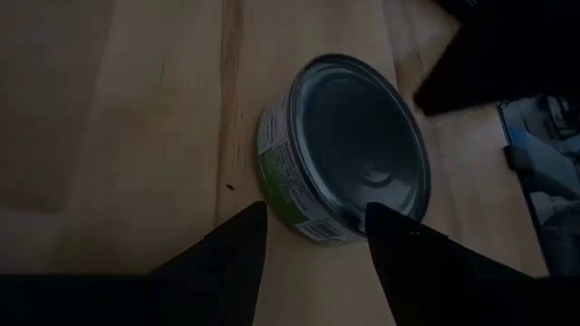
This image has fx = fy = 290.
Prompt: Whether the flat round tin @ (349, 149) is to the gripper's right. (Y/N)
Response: Y.

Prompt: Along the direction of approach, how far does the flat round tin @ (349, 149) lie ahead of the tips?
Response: 0.7 in.

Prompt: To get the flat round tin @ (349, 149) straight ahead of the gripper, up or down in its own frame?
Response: Up.

